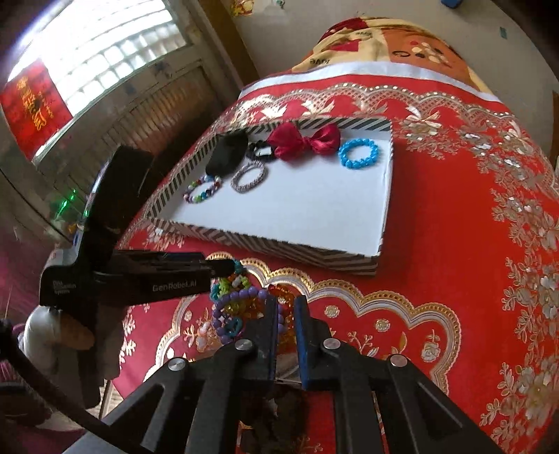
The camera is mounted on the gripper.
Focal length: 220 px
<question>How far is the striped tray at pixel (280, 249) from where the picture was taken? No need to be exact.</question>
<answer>I'd estimate 19 cm.</answer>
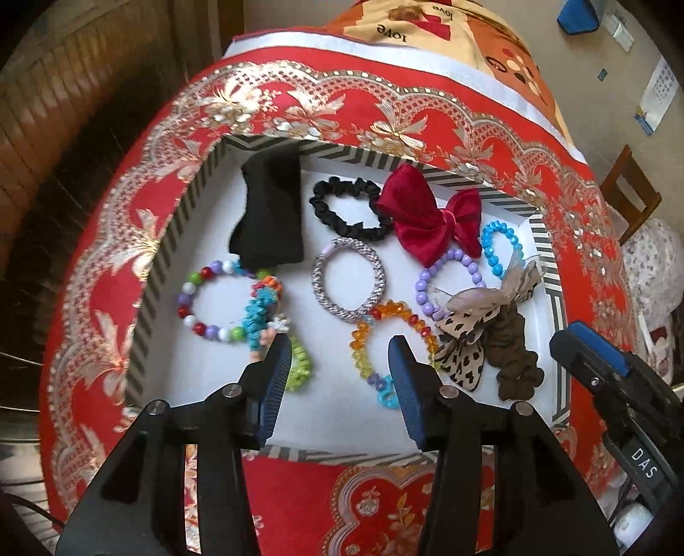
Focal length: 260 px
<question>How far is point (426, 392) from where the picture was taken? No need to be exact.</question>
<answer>I'd estimate 8 cm.</answer>
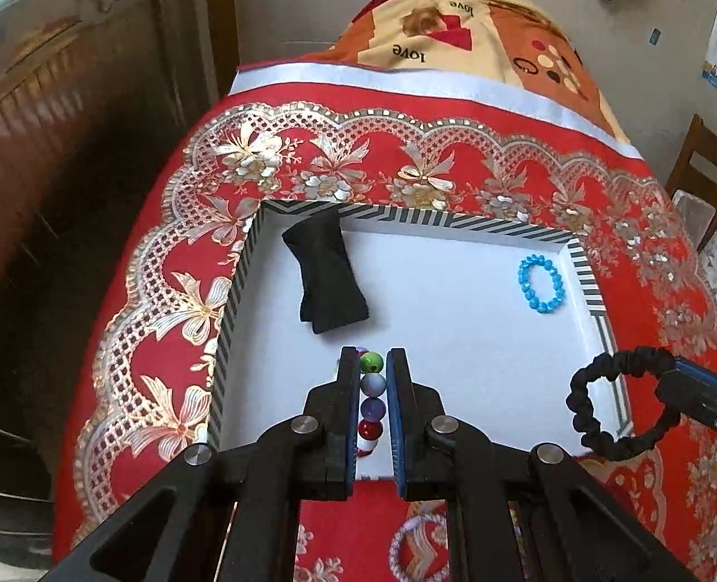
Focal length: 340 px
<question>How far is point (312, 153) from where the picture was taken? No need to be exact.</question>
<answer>I'd estimate 39 cm.</answer>
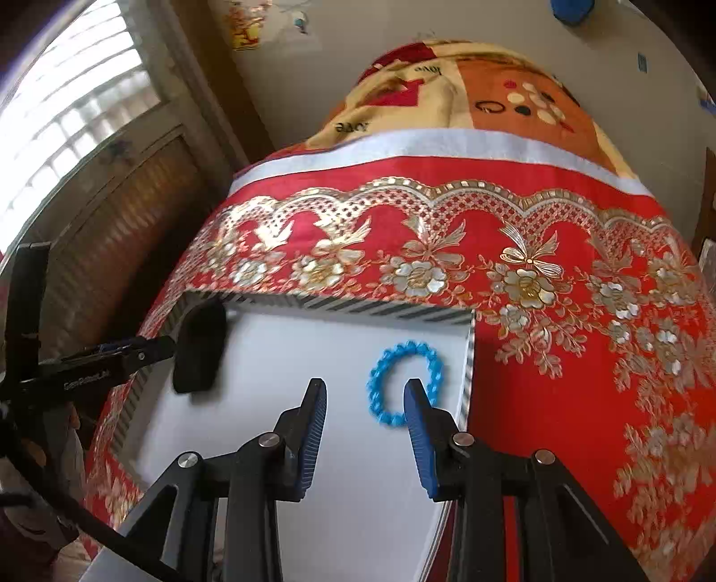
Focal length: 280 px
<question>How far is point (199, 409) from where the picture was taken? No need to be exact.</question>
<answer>I'd estimate 23 cm.</answer>
